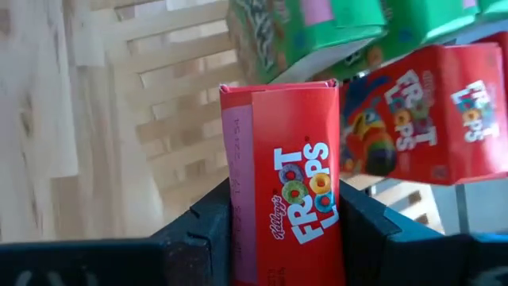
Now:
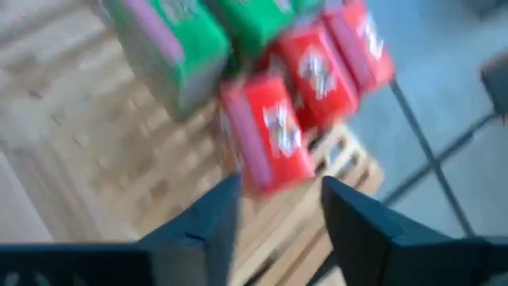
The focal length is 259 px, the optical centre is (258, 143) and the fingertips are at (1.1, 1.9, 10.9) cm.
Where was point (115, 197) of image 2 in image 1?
[155, 156]
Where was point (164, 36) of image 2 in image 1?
out of view
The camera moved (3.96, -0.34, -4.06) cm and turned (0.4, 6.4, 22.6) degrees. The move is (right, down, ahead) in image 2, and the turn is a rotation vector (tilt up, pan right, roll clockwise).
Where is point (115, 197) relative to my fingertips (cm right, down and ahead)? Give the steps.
Match in image 1: (155, 156)
Lens distortion: small, but the shift is too small to rely on once the turn is undone
Depth by eye ≈ 24.2 cm
Right of the camera ≈ -13.6 cm
Down from the camera ≈ 5.1 cm
From the fingertips = (right, down, depth) - fingertips = (-13.6, 5.1, 24.2) - (1.1, 1.9, 10.9) = (-14.7, 3.2, 13.3) cm
Is that point where the fingertips would close? no
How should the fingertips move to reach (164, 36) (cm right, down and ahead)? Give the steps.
Match in image 1: out of view, so can't triangulate
Depth by eye ≈ 15.0 cm
Right of the camera = (x - centre x) × depth / focal length = (164 - 258) × 15.0 / 259 = -5.4 cm
Down from the camera = (y - centre y) × depth / focal length = (36 - 143) × 15.0 / 259 = -6.2 cm
From the fingertips = (right, down, depth) - fingertips = (-5.4, -6.2, 15.0) - (1.1, 1.9, 10.9) = (-6.5, -8.1, 4.1) cm
Is that point where the fingertips would close? no
